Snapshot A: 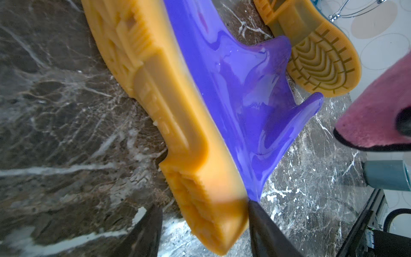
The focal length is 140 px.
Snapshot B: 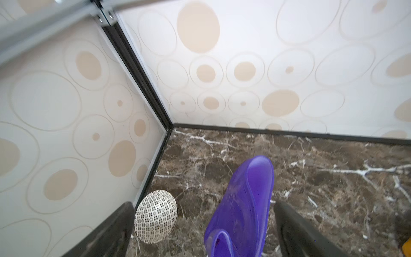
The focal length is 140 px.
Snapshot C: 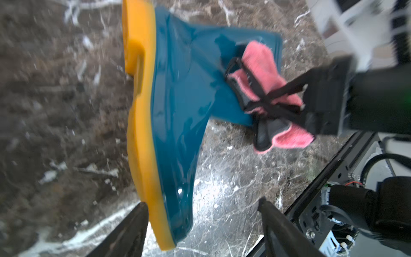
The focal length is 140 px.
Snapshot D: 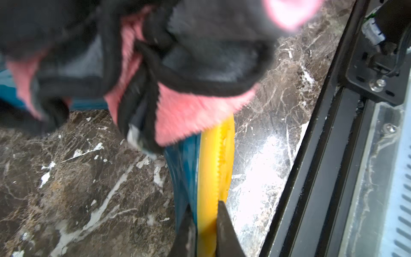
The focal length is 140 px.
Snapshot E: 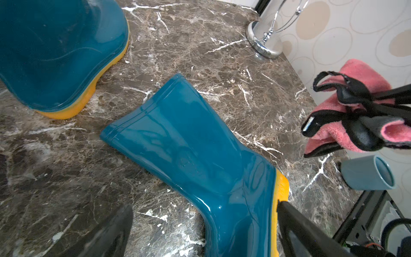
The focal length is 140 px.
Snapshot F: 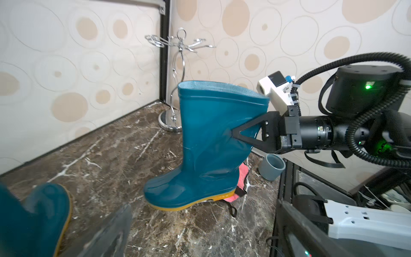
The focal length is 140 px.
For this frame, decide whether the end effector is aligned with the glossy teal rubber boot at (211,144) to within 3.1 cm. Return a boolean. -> false
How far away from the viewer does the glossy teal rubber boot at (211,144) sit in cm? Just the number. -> 26.1
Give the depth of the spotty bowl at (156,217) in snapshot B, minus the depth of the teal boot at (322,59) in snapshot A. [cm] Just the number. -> 12.7
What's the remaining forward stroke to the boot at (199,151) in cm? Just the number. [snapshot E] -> 14.0
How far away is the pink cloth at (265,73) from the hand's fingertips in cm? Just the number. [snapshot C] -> 18.4
